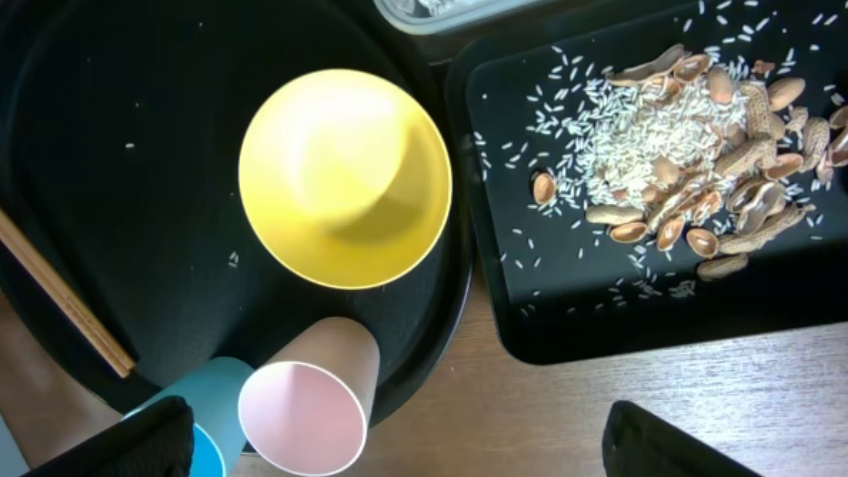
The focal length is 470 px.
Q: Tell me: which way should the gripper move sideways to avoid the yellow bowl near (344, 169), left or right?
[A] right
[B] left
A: [A]
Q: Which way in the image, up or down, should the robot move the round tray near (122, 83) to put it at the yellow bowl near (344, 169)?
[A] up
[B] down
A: [B]
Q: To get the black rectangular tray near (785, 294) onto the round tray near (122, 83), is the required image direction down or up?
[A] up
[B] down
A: [A]
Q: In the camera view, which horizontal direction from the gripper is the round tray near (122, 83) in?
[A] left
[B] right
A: [A]
